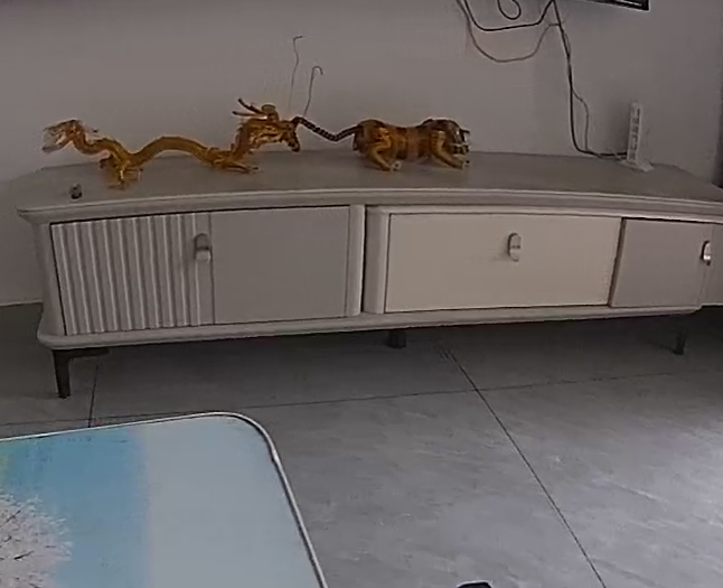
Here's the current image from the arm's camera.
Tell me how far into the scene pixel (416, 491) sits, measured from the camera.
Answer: 112.1 cm.
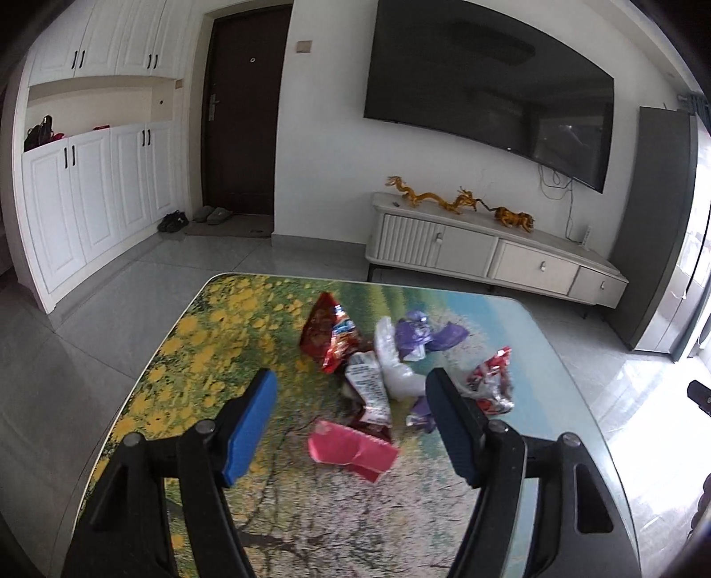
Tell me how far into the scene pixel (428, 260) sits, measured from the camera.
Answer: 129.0 cm.
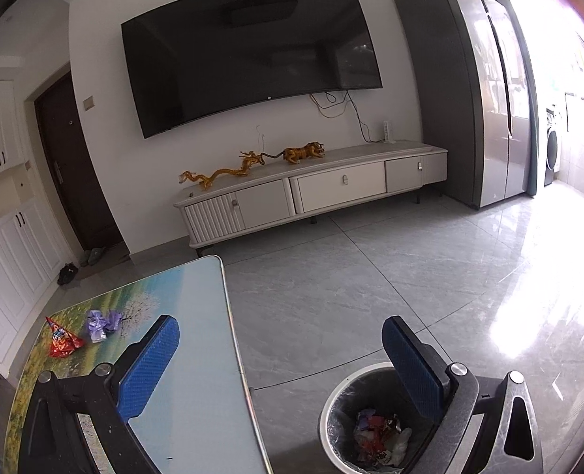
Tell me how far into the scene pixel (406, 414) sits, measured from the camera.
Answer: 40.1 cm.
